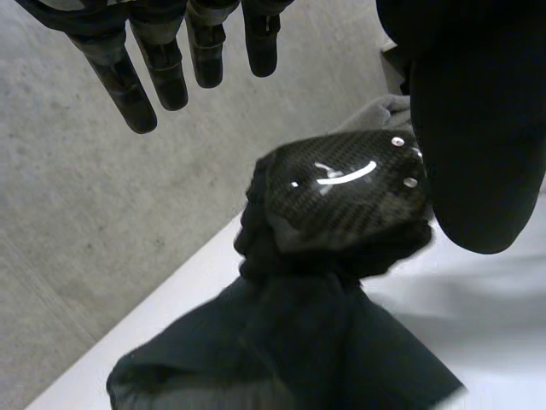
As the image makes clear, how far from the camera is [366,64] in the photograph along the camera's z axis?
1485mm

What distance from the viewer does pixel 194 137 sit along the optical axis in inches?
32.30

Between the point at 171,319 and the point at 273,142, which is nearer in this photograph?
the point at 171,319

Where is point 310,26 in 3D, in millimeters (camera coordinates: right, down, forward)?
(132, -659, 1212)

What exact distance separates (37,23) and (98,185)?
31.3 centimetres

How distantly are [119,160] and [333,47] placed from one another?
99.1 cm

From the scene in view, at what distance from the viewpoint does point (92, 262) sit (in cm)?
63.0

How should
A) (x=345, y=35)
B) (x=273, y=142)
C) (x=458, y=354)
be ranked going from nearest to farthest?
(x=458, y=354) → (x=273, y=142) → (x=345, y=35)

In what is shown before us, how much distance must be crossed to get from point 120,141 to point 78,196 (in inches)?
5.63

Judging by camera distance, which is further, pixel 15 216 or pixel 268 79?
pixel 268 79

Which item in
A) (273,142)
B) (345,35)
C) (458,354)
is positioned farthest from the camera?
(345,35)

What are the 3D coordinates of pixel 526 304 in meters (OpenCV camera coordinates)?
(0.204, 0.078, 0.267)

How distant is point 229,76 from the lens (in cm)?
92.2

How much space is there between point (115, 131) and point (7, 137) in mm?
182

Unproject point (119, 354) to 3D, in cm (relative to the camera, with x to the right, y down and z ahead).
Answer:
(-24.5, 23.3, 52.6)

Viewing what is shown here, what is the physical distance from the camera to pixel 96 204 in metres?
0.648

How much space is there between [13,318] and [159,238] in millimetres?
281

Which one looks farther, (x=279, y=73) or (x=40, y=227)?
(x=279, y=73)

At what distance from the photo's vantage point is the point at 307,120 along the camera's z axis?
1143 mm

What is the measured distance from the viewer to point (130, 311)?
2.188 ft

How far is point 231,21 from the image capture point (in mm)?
949

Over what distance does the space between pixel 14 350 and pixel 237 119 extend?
69.2 cm

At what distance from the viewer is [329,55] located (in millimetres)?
1282
